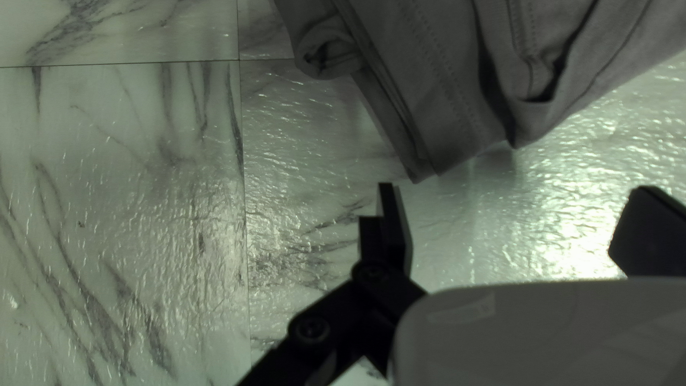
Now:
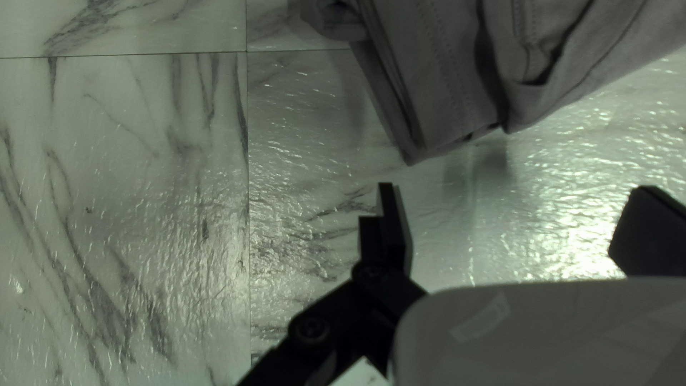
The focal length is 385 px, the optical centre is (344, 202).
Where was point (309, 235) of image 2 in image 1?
[307, 248]
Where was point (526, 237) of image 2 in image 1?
[528, 248]
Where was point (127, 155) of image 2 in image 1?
[118, 168]
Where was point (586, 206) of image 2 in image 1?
[589, 216]
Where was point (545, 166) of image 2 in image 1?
[547, 177]
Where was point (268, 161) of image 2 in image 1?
[264, 173]
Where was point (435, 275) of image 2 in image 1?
[436, 286]
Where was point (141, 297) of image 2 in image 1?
[139, 311]
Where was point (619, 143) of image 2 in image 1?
[623, 152]
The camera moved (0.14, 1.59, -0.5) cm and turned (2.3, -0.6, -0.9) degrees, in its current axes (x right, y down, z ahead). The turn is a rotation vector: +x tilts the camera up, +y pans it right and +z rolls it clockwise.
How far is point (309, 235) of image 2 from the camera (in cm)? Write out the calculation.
Same point in image 1: (307, 248)
Lens distortion: small
Corrected for the turn = (307, 248) rotated by (-2.3, 0.6, 0.9) degrees = (310, 263)
Shift in y = 263 − 235 = 28 px
Pixels from centre = 263 − 202 = 61 px
Depth = (focal length × move down − pixels from centre × move ahead) / shift = (385 × 1.59 − 61 × (-0.5)) / 28 = (612.15 − (-30.5)) / 28 = 642.65 / 28 = 23.0 cm
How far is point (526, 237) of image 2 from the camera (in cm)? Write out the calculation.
Same point in image 1: (528, 248)
Lens distortion: small
Corrected for the turn = (528, 248) rotated by (-2.3, 0.6, 0.9) degrees = (533, 267)
Shift in y = 267 − 237 = 30 px
Pixels from centre = 267 − 202 = 65 px
Depth = (focal length × move down − pixels from centre × move ahead) / shift = (385 × 1.59 − 65 × (-0.5)) / 30 = (612.15 − (-32.5)) / 30 = 644.65 / 30 = 21.5 cm
